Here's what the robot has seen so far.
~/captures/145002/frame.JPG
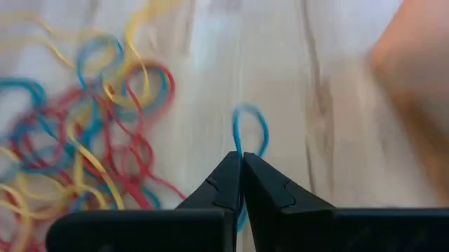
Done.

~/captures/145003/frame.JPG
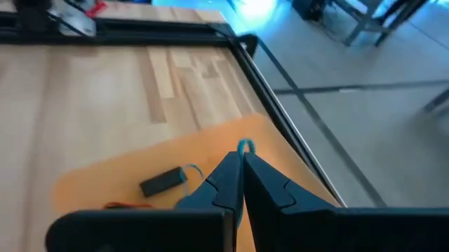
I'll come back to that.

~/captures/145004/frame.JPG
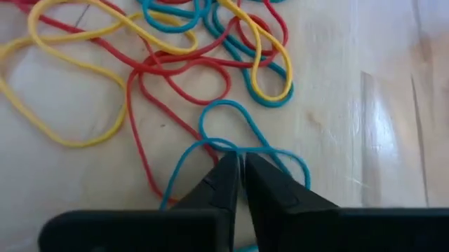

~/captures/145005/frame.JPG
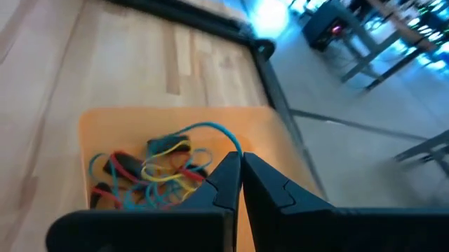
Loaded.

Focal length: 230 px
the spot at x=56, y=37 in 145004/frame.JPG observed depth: 4 in.
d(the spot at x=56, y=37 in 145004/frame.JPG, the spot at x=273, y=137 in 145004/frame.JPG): 4 in.
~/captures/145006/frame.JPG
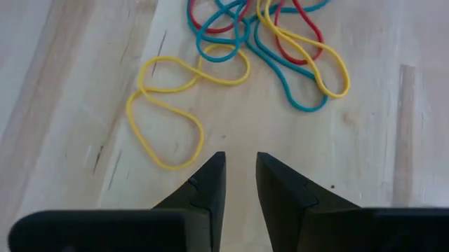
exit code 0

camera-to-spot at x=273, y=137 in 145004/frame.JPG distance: 5 in.
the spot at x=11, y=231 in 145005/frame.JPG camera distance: 8 in.
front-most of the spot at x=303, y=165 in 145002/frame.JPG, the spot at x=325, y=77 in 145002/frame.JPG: The spot at x=303, y=165 in 145002/frame.JPG.
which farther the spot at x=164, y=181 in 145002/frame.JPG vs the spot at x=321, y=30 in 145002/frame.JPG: The spot at x=321, y=30 in 145002/frame.JPG.
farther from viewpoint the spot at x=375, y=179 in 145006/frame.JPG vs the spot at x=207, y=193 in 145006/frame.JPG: The spot at x=375, y=179 in 145006/frame.JPG.
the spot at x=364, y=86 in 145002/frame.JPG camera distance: 7 in.
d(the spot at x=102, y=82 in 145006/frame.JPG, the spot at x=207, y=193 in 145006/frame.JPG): 5 in.
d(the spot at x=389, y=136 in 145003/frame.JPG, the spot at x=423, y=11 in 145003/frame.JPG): 138 in.
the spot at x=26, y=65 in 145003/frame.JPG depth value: 14 in.
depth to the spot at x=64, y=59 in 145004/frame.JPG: 4 in.
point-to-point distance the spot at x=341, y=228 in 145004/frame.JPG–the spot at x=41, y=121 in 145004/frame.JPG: 4 in.
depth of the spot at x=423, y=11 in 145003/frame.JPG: 152 in.
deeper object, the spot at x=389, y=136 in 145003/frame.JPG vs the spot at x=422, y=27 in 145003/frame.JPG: The spot at x=422, y=27 in 145003/frame.JPG.
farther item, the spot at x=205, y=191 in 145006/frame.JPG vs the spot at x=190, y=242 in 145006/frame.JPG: The spot at x=205, y=191 in 145006/frame.JPG.
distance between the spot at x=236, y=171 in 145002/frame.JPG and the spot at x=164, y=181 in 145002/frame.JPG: 3 in.
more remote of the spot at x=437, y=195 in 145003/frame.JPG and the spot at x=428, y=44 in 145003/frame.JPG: The spot at x=428, y=44 in 145003/frame.JPG.
